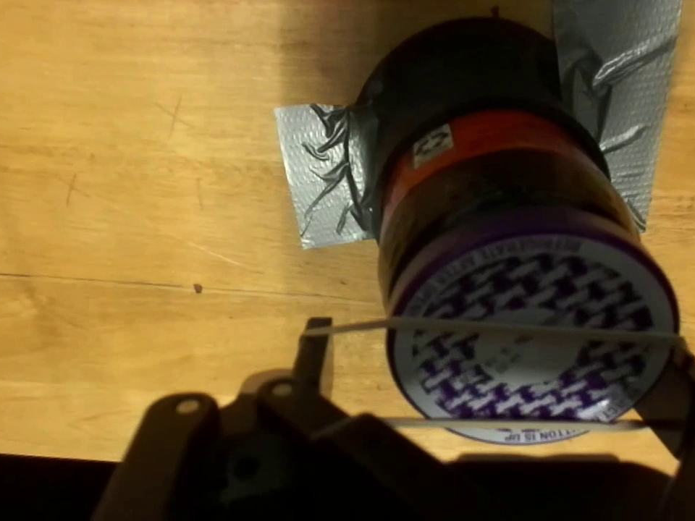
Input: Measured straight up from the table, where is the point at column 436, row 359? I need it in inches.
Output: 5.1
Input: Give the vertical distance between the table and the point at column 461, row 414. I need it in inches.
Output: 5.1
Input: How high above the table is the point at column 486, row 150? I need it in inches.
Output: 3.6
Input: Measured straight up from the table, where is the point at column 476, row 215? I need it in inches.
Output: 4.7
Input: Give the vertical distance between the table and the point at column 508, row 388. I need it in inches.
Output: 5.1
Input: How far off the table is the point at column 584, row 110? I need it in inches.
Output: 0.0
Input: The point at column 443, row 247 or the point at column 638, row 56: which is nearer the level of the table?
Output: point at column 638, row 56
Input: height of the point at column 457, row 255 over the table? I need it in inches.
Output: 5.1
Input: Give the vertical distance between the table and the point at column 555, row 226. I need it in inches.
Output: 5.0
